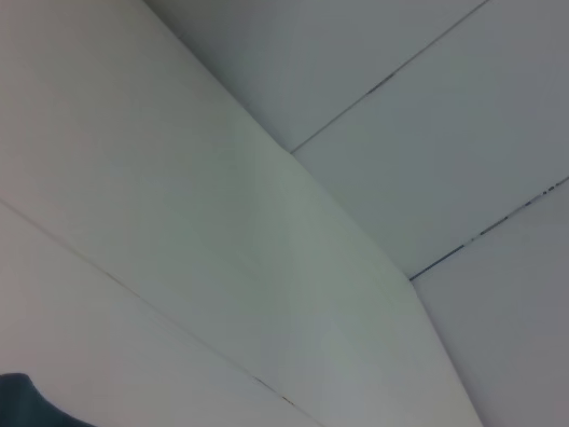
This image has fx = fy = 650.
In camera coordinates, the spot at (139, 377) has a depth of 34.9 cm.
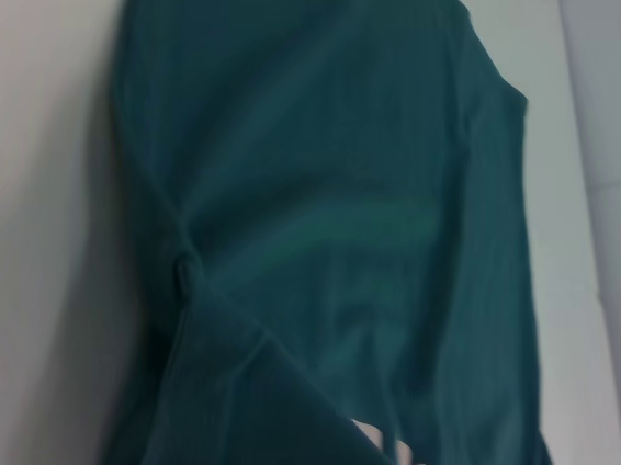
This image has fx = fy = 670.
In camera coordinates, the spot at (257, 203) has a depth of 32.2 cm.
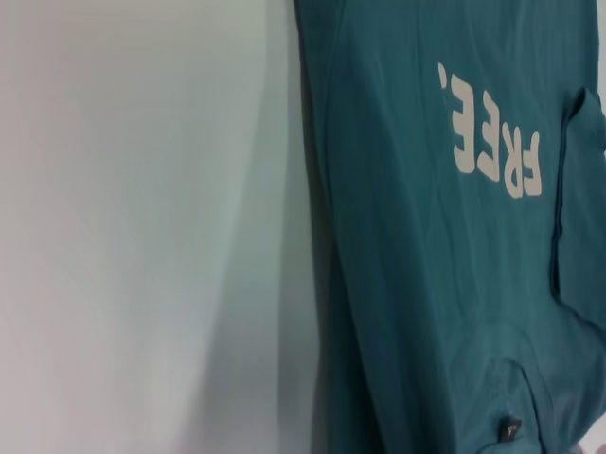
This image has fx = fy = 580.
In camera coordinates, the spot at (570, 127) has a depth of 48.4 cm.
